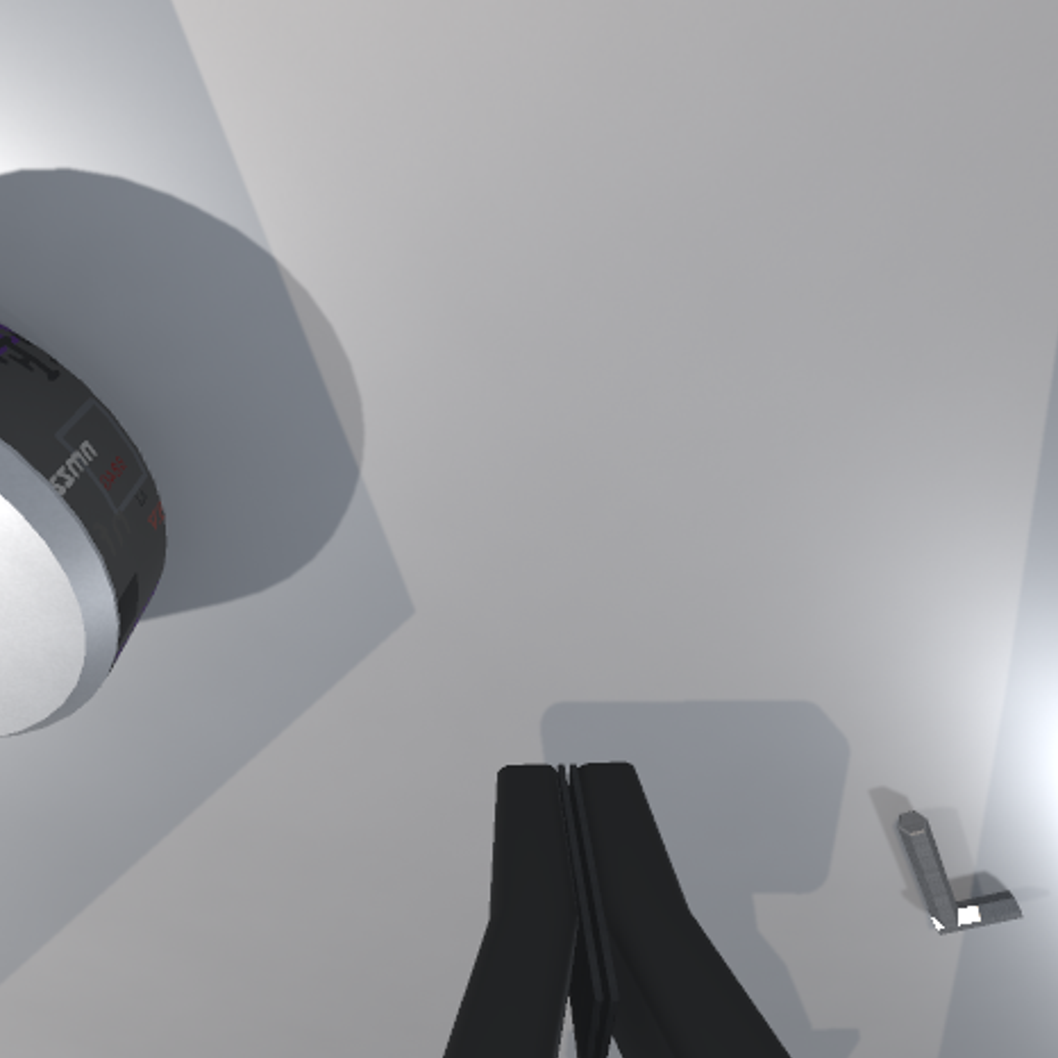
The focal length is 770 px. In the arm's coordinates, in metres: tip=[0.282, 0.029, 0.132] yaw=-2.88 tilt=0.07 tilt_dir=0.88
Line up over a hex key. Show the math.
Hex key: at (941, 886)
Spot straight below the gripper: (537, 516)
Gap right in the picture ≈ 0.121 m
Gap up in the picture ≈ -0.123 m
Picture right, in the arm's axes = (cos(yaw), sin(yaw)) = (cos(-2.88), sin(-2.88)) = (-0.966, -0.259)
Picture up, in the arm's axes = (-sin(yaw), cos(yaw)) = (0.259, -0.966)
Move = gap right × picture right + gap up × picture up = 0.121 × (-0.966, -0.259) + (-0.123) × (0.259, -0.966) = (-0.149, 0.087) m
Target = tip + move = (0.282, 0.029) + (-0.149, 0.087) = (0.133, 0.116) m
Length of the move = √((-0.149)² + 0.087²) = 0.173 m
Lined up before the move (within 0.02 m)? 0.173 ≥ 0.02, so no
